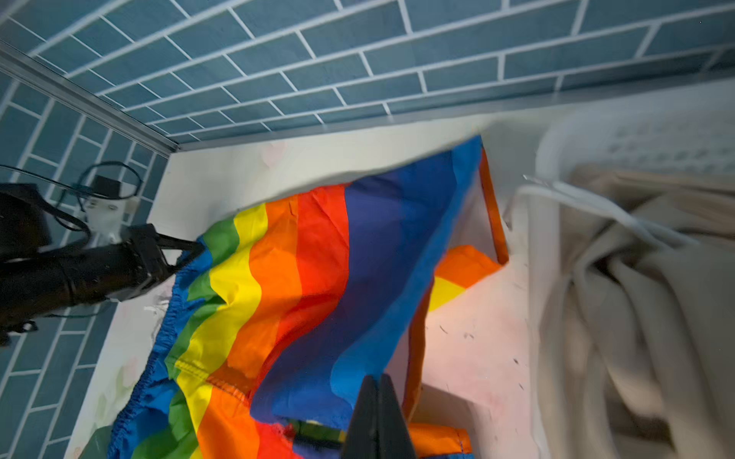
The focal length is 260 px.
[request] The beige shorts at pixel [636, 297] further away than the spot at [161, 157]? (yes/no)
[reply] No
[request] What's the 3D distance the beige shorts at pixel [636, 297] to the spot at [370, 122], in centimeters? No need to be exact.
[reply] Roughly 36 cm.
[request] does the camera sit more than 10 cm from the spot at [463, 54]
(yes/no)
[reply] Yes
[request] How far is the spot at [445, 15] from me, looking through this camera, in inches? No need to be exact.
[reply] The depth is 10 in.
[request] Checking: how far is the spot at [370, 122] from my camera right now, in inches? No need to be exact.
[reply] The spot at [370, 122] sits about 16 in away.
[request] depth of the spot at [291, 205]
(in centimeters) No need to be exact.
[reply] It's 37 cm away.
